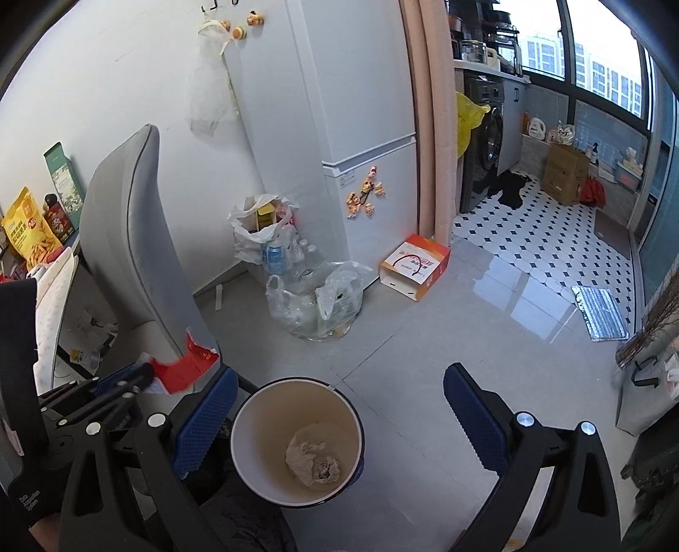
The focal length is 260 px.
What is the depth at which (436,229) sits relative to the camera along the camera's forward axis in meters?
1.101

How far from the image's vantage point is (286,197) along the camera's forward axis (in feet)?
3.356

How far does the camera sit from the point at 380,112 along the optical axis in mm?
695

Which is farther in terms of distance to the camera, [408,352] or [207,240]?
[207,240]

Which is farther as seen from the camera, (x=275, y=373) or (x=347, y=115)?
(x=275, y=373)

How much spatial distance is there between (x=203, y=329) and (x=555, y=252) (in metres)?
1.662

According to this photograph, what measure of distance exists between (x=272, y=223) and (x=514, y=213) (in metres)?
1.497

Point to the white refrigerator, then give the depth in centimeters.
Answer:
(340, 128), 63.5 centimeters

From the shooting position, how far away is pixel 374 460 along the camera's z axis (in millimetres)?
666

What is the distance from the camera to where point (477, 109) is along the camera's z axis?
847 mm

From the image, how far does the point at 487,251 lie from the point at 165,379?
4.583ft

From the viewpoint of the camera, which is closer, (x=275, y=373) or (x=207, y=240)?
(x=275, y=373)

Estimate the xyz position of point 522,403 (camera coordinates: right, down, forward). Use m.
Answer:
(0.635, 0.387, 0.678)

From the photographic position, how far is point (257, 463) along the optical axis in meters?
0.426

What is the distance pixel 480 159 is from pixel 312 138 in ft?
3.505

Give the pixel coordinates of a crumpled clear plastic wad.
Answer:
(314,463)

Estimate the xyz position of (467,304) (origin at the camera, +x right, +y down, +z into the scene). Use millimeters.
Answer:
(534, 55, 1000)

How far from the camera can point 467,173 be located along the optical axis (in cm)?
119.8

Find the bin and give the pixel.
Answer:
(272, 399)

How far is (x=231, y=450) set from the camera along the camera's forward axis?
37.5cm
